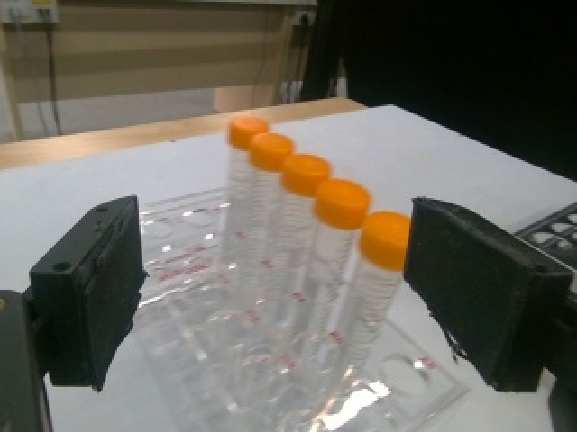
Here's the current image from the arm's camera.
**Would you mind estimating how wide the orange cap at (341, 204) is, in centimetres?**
To grasp the orange cap at (341, 204), the gripper must open about 1.9 cm.

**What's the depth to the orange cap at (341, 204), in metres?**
Along the camera's viewing axis, the orange cap at (341, 204) is 0.142 m out.

